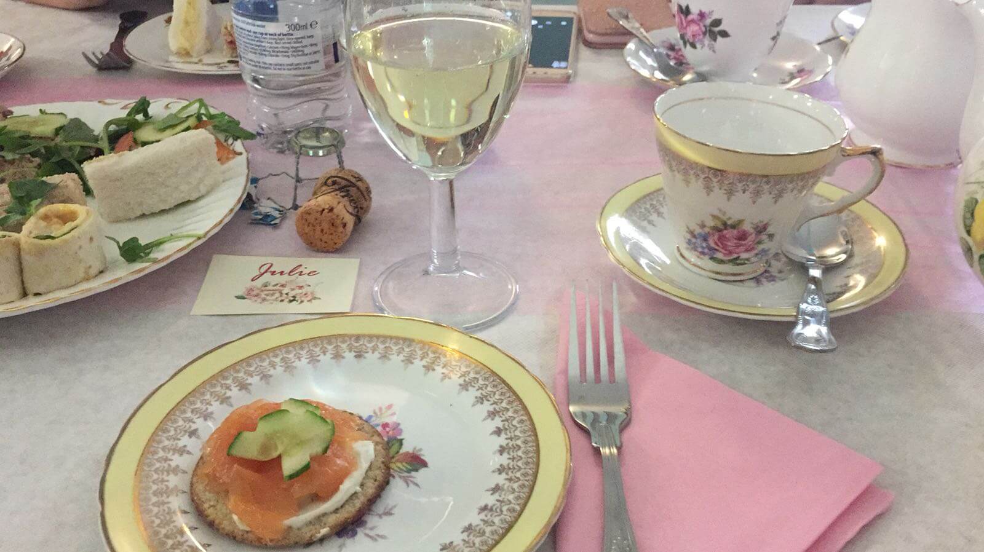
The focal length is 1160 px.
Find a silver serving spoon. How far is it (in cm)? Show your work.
Pixel: (817, 258)
Edges: (810, 350), (823, 216)
Size in the image = √((823 - 810)² + (350 - 216)²) = 135 px
True size ≈ 6.1 cm
Distance = focal length × true size / size in the image = 1160 × 6.1 / 135 = 52.4 cm
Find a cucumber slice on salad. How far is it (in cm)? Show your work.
Pixel: (285, 439)
Edges: (226, 450), (334, 430)
Size in the image = √((334 - 226)² + (450 - 430)²) = 110 px
True size ≈ 3.9 cm
Distance = focal length × true size / size in the image = 1160 × 3.9 / 110 = 41.1 cm
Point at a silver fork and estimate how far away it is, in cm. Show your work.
Pixel: (603, 409)
Edges: (588, 294), (620, 550)
Size in the image = √((620 - 588)² + (550 - 294)²) = 258 px
True size ≈ 10.2 cm
Distance = focal length × true size / size in the image = 1160 × 10.2 / 258 = 45.9 cm
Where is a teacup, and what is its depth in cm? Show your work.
Pixel: (747, 171)
Edges: (670, 219), (839, 114)
Size in the image = √((839 - 670)² + (219 - 114)²) = 199 px
True size ≈ 9.1 cm
Distance = focal length × true size / size in the image = 1160 × 9.1 / 199 = 53.0 cm
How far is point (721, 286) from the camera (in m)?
0.53
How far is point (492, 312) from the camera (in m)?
0.53
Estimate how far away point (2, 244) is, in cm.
50.4
